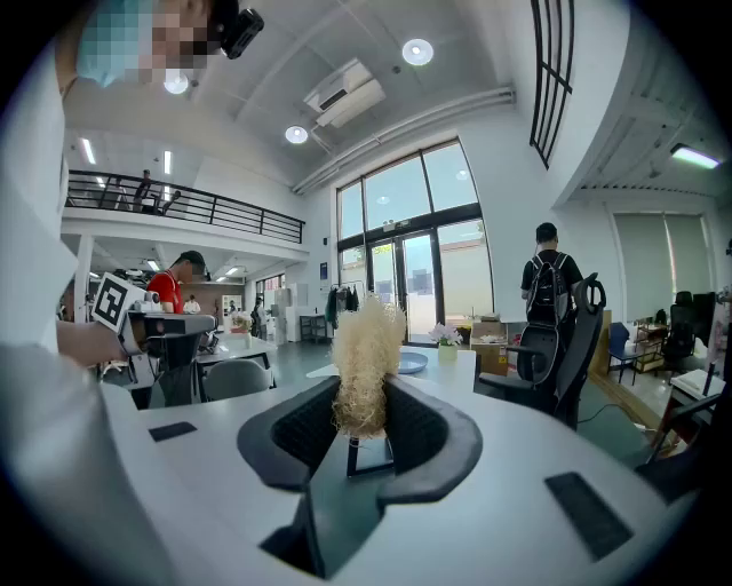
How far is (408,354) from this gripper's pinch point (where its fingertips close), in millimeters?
913

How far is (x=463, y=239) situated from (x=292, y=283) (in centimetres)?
491.5

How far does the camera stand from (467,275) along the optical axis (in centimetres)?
282.7

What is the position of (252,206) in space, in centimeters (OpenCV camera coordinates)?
(-284.4, -214.8, 376.4)

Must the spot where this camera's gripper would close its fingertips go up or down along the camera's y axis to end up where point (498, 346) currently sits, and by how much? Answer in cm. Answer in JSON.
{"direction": "down", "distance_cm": 63.4}

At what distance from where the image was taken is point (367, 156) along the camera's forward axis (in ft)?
12.351

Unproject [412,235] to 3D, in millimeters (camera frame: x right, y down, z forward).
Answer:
(1054, -1159, 3495)

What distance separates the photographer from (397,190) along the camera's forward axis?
3675 millimetres

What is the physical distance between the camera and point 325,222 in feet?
14.984

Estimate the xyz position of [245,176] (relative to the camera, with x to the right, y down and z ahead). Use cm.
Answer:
(-314.9, -304.0, 362.4)

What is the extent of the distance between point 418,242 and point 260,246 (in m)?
3.686

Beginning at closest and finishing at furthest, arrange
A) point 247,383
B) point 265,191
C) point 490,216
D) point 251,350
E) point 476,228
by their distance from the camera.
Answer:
point 247,383 → point 251,350 → point 490,216 → point 476,228 → point 265,191

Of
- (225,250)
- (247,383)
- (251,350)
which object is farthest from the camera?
(225,250)

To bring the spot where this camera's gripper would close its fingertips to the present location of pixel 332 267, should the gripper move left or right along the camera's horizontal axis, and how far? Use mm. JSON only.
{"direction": "left", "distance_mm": 776}

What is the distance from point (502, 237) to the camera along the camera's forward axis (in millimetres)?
2243

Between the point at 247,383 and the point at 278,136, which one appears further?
the point at 278,136

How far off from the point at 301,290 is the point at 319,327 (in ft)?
4.135

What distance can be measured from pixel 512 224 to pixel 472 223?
29.37 inches

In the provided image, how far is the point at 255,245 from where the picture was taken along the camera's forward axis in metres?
3.733

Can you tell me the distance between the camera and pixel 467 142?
96.97 inches

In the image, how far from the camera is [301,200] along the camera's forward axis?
514.4cm

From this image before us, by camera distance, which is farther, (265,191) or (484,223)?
(265,191)

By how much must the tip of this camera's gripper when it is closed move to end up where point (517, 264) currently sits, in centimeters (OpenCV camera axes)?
(237.0, -43.3, 199.5)

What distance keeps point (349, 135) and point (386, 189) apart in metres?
1.946

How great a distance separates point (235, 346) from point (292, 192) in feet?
17.142

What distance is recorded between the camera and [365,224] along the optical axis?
4137 millimetres

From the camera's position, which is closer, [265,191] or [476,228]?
[476,228]
